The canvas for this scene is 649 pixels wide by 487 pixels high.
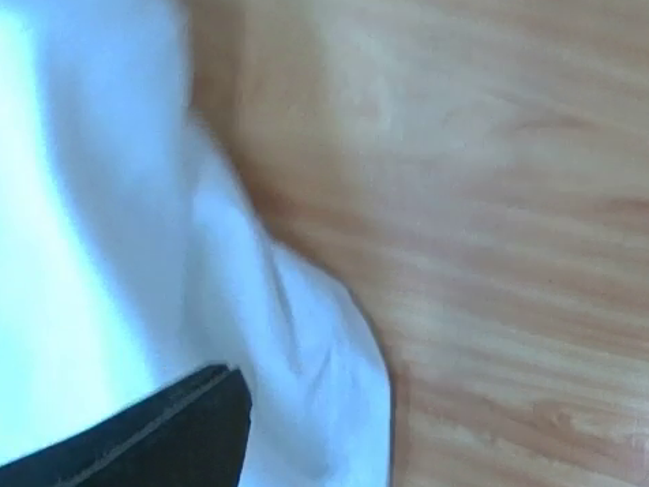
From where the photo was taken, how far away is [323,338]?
35.4 cm

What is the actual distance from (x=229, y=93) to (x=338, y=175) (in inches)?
2.20

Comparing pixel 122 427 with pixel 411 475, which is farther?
pixel 411 475

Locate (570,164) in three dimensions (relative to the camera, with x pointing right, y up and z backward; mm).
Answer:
(94, 30, -325)

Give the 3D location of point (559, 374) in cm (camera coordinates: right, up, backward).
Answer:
(9.3, -5.2, -33.6)

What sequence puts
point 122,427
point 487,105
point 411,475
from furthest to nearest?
point 411,475 > point 487,105 > point 122,427

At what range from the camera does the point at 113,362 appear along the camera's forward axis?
0.305 m

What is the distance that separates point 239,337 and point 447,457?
9.8 cm

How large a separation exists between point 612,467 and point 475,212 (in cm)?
11.6

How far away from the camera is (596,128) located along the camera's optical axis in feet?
1.051

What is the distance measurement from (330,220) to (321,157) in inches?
1.00

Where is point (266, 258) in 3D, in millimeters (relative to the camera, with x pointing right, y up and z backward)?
(-20, -6, -350)

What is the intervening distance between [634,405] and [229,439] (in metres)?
0.227

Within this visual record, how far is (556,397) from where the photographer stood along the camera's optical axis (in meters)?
0.337

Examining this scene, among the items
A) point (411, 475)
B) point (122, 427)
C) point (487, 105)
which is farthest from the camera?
point (411, 475)

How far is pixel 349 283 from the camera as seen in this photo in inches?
14.33

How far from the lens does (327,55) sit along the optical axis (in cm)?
35.6

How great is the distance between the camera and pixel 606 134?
1.047ft

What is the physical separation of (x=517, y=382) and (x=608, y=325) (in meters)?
0.044

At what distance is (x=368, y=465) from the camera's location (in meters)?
0.364

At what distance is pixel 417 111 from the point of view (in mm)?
345
